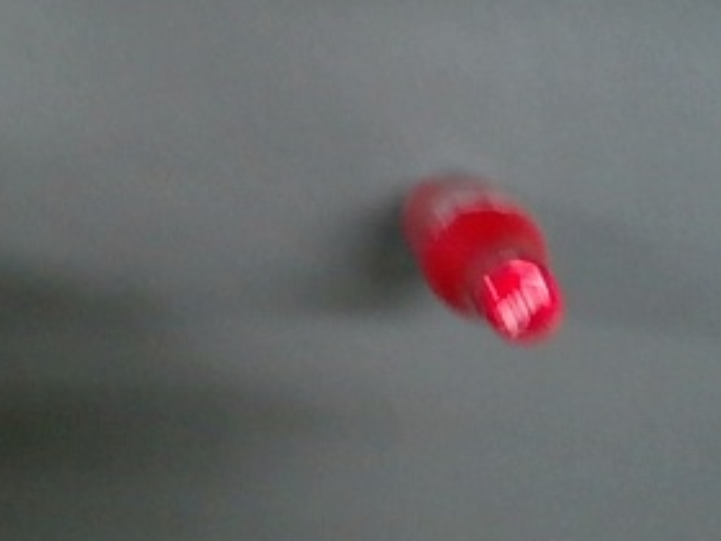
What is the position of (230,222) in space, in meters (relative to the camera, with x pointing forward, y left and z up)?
(0.527, 0.070, 0.026)

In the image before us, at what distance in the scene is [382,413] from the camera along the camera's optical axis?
0.554m

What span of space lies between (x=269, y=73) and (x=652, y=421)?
284 mm

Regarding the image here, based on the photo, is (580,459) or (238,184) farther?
(580,459)

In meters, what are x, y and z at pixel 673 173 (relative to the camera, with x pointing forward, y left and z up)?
(0.538, -0.165, 0.052)

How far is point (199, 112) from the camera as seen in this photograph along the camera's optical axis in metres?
0.514

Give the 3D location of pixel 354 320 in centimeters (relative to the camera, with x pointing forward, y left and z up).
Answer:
(54.3, 0.4, -2.7)

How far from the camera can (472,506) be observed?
1.866ft

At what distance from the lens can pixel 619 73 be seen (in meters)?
0.525

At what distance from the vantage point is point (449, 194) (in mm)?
516

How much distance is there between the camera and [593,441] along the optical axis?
0.566m

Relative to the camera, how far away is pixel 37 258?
1.720 feet

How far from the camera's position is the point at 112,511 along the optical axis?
0.555m

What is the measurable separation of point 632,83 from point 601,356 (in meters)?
0.148

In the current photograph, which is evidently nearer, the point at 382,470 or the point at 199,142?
the point at 199,142

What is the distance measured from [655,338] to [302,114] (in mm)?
227

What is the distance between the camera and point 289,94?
0.516 metres

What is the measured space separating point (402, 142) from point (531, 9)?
9.5 cm

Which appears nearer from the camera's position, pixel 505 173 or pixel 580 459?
pixel 505 173

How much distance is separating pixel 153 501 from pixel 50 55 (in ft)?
0.825

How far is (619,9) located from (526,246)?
0.198 metres
